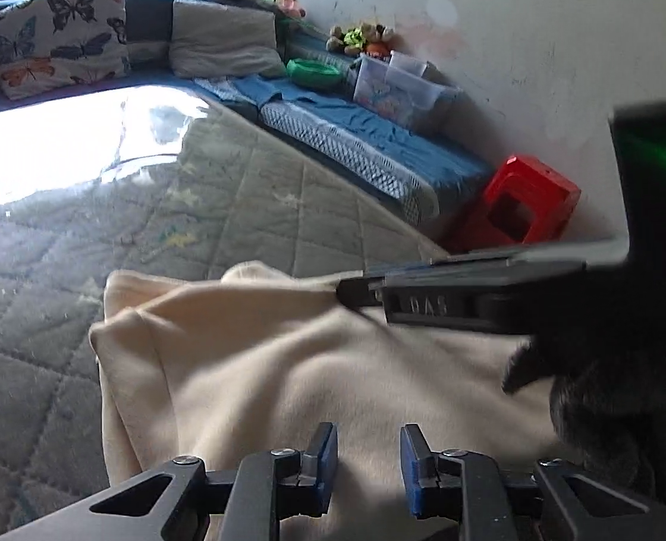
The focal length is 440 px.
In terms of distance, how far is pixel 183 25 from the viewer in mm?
1768

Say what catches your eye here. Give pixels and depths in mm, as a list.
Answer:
- cream garment (308, 372): 182 mm

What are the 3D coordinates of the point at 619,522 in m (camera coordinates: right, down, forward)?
(0.050, 0.043, 0.055)

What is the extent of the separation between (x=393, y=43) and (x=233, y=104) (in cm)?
98.0

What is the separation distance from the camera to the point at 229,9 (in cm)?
187.6

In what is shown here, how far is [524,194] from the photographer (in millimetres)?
1506

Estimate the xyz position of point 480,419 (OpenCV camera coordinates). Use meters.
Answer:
(0.066, 0.066, 0.182)

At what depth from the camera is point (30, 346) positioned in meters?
0.180

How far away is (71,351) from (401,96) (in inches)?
73.66

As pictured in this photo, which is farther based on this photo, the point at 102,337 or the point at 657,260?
the point at 102,337

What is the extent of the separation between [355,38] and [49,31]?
1473 mm

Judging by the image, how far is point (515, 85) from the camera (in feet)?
5.699

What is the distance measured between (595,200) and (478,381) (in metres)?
1.811

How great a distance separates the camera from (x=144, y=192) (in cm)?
31.9

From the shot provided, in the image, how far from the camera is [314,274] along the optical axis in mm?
295

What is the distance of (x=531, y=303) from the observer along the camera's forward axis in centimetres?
12.4

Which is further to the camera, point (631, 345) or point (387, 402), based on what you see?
point (387, 402)
